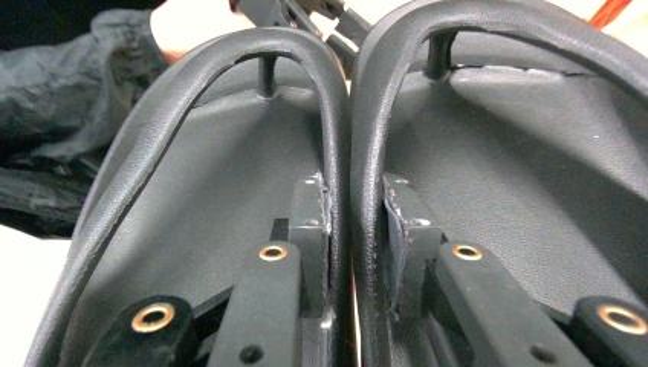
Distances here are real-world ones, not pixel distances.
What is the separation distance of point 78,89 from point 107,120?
36 millimetres

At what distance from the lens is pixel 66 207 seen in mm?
354

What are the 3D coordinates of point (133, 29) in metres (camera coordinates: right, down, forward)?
(-0.177, -0.143, 0.308)

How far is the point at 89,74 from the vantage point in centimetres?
31.3

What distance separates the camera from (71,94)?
318mm

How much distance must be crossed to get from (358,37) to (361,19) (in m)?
0.016

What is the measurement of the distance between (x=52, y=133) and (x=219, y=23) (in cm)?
20.9

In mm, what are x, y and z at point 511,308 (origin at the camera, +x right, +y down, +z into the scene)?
(33, 22, 57)

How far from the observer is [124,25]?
307mm

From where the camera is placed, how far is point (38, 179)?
13.73 inches

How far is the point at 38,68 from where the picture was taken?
1.015 feet

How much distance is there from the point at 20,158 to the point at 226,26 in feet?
0.879

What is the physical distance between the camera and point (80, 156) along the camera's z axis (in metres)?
0.352

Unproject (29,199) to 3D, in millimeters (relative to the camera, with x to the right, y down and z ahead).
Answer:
(-300, 17, 337)

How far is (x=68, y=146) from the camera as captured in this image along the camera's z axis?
34.7 centimetres

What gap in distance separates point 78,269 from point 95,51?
0.284m

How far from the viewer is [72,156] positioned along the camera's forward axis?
352mm
